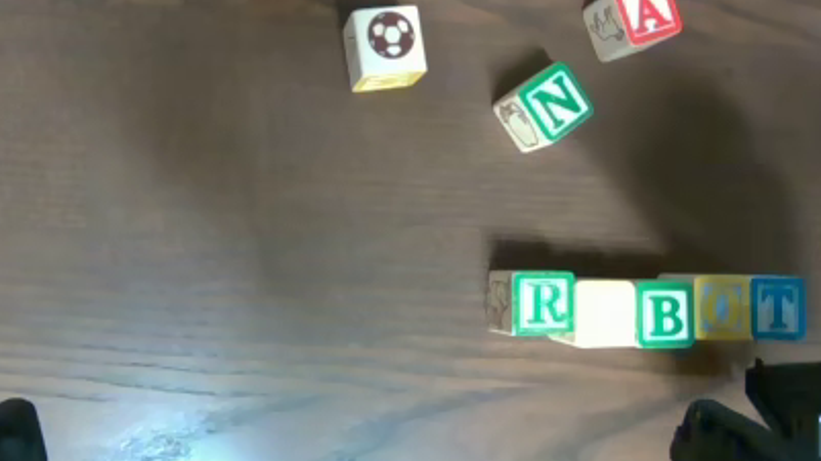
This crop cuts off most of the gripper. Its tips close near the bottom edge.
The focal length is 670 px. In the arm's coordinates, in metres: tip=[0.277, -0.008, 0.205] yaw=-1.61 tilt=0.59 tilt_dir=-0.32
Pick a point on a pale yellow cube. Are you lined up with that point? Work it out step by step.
Pale yellow cube: at (607, 312)
Where the gripper would land: (262, 327)
Gap right in the picture ≈ 0.153 m
Gap up in the picture ≈ 0.010 m
Picture right, in the arm's axes = (cos(yaw), sin(yaw)) = (cos(-1.61), sin(-1.61)) = (-0.039, -0.999)
Picture up, in the arm's axes = (-sin(yaw), cos(yaw)) = (0.999, -0.039)
Move = gap right × picture right + gap up × picture up = 0.153 × (-0.039, -0.999) + 0.010 × (0.999, -0.039) = (0.004, -0.153) m
New position = tip + move = (0.277, -0.008) + (0.004, -0.153) = (0.281, -0.161) m
Length of the move = √(0.004² + (-0.153)²) = 0.153 m
Lined up (within 0.02 m)? 0.153 ≥ 0.02, so no
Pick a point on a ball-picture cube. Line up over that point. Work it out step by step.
Ball-picture cube: at (390, 46)
Where the gripper would land: (262, 327)
Gap right in the picture ≈ 0.050 m
Gap up in the picture ≈ 0.126 m
Picture right, in the arm's axes = (cos(yaw), sin(yaw)) = (cos(-1.61), sin(-1.61)) = (-0.039, -0.999)
Picture up, in the arm's axes = (-sin(yaw), cos(yaw)) = (0.999, -0.039)
Move = gap right × picture right + gap up × picture up = 0.050 × (-0.039, -0.999) + 0.126 × (0.999, -0.039) = (0.124, -0.055) m
New position = tip + move = (0.277, -0.008) + (0.124, -0.055) = (0.401, -0.063) m
Length of the move = √(0.124² + (-0.055)²) = 0.136 m
Lined up to begin with (within 0.02 m)? 0.136 ≥ 0.02, so no
